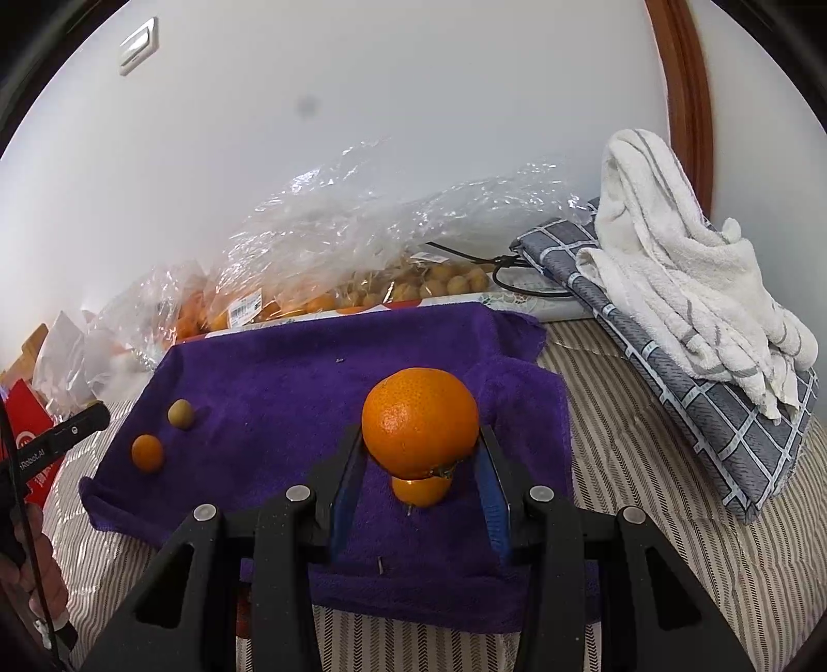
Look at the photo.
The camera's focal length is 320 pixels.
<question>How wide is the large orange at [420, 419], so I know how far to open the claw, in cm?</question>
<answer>3.9 centimeters</answer>
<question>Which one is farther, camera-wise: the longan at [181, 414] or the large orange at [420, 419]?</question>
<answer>the longan</answer>
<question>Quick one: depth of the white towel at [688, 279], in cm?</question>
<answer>15.8 centimeters</answer>
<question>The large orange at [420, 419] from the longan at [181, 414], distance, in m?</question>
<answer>0.243 meters</answer>
